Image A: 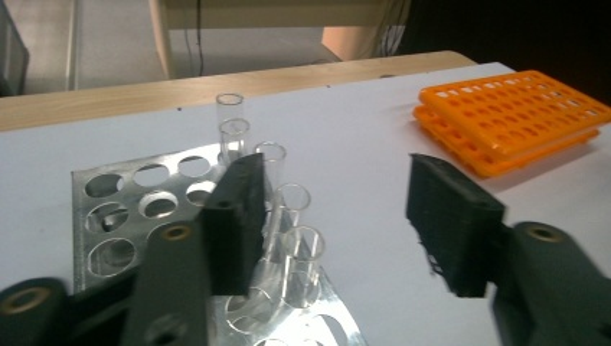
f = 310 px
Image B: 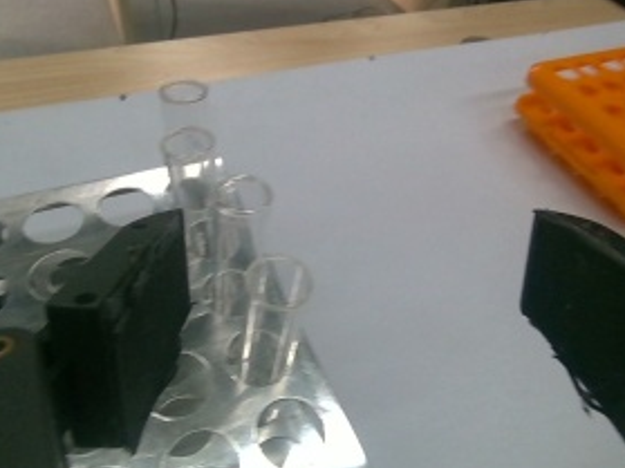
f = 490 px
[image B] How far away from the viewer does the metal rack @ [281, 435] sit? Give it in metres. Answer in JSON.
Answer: {"result_m": 0.126}
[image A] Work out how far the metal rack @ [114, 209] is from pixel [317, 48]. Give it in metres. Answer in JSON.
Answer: {"result_m": 2.310}
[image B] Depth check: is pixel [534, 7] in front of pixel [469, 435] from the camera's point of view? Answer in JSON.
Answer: {"result": false}
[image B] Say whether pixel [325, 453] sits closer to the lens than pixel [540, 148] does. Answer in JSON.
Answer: {"result": true}
